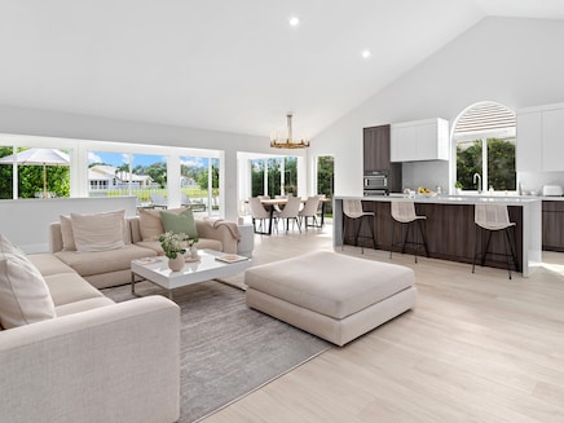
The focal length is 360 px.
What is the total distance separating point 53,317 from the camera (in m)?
1.72

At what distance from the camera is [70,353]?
4.87 ft

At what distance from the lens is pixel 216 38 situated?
539 cm

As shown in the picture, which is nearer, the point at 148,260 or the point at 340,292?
the point at 340,292

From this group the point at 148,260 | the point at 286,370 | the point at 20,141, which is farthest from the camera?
the point at 20,141

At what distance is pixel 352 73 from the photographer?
743cm

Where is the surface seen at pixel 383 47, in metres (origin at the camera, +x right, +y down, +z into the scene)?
(1.98, -3.21, 6.72)

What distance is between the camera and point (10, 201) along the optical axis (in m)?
5.80

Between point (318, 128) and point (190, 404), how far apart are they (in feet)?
28.2

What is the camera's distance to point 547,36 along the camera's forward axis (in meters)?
5.87

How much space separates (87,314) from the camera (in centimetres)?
162

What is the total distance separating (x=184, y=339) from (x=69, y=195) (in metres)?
6.73

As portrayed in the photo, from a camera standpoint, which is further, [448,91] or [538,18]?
[448,91]

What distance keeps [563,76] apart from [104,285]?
756 centimetres

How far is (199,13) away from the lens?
4.82m

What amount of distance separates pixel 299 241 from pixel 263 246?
869mm

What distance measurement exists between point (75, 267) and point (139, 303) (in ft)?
8.06

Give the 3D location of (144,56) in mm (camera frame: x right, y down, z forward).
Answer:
(-2078, -2369, 5435)

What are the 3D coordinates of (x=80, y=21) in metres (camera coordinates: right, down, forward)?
(-2.52, -2.40, 4.51)

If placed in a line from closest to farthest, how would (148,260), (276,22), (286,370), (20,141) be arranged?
(286,370) < (148,260) < (276,22) < (20,141)

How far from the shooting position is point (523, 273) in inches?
167

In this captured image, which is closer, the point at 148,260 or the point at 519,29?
the point at 148,260

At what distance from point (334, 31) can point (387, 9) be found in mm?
917
